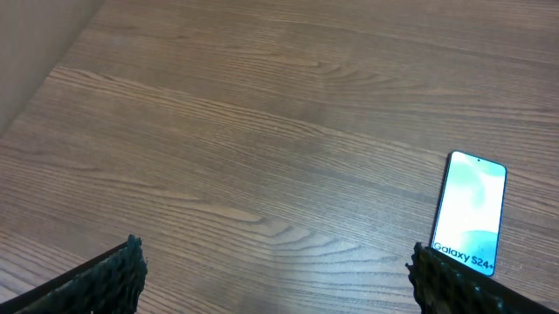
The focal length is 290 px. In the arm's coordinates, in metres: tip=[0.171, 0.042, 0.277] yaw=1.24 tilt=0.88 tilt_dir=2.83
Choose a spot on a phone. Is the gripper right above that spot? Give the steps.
Phone: pixel (472, 195)
Going straight down, the gripper lands at: (284, 276)
Offset right in the image ≈ 0.252 m
Offset up in the image ≈ 0.099 m
Image right, in the arm's axes = (cos(yaw), sin(yaw)) = (cos(1.24), sin(1.24)) = (0.325, 0.946)
Image up, in the arm's axes = (-sin(yaw), cos(yaw)) = (-0.946, 0.325)
Move = offset right · image right + offset up · image up = 0.252 · (0.325, 0.946) + 0.099 · (-0.946, 0.325) = (-0.012, 0.271) m
Target = tip + move = (0.171, 0.042) + (-0.012, 0.271) = (0.159, 0.313) m
Length of the move = √((-0.012)² + 0.271²) = 0.271 m
Lined up (within 0.02 m)? 0.271 ≥ 0.02, so no
